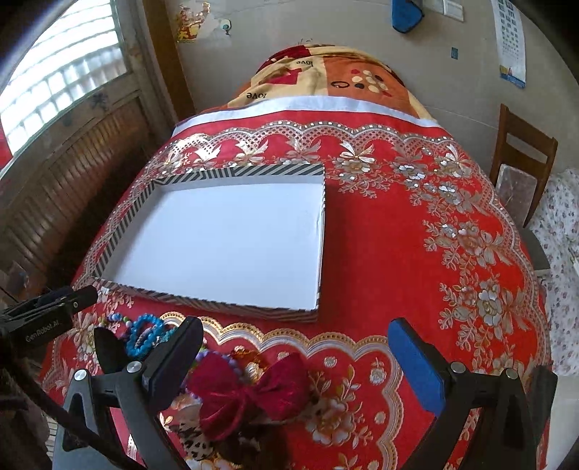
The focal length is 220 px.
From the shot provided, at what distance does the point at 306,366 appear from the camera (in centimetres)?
19.2

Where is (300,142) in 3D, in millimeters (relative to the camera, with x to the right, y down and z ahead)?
(19, -230, 408)

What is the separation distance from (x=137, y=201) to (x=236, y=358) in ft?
1.08

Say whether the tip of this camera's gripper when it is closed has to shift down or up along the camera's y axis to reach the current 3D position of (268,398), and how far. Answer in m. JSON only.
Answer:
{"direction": "down", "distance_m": 0.068}

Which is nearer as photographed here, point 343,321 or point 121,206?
point 343,321

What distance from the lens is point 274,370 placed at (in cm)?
16.8

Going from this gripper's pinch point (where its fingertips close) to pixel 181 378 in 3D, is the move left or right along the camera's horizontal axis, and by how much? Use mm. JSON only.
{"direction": "left", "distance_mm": 50}

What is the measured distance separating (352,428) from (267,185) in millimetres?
347

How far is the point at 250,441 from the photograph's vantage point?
0.469ft

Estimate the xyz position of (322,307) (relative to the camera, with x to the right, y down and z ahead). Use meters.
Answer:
(0.032, 0.052, 0.225)

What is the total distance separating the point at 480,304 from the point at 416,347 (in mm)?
213

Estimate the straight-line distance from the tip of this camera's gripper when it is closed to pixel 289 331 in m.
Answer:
0.09

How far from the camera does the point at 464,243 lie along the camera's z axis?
0.25 meters

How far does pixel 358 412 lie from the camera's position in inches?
6.29

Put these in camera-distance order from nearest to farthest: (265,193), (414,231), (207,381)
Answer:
(207,381), (414,231), (265,193)

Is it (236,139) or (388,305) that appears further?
(236,139)

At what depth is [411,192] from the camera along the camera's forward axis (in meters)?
0.31

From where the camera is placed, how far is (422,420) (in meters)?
0.14

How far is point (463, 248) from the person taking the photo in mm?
243

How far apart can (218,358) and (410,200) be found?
33.1 centimetres

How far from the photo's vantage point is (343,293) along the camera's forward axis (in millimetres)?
232

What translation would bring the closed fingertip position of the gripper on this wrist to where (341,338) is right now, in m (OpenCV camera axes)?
(0.047, 0.043, 0.075)

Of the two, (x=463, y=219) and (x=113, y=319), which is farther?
(x=463, y=219)

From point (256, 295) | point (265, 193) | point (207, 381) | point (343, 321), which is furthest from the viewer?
point (265, 193)

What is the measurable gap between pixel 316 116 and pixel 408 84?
1.560 ft

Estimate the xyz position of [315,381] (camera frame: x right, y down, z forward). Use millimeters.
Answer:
(22, 115, 183)

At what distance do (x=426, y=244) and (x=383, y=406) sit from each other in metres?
0.20
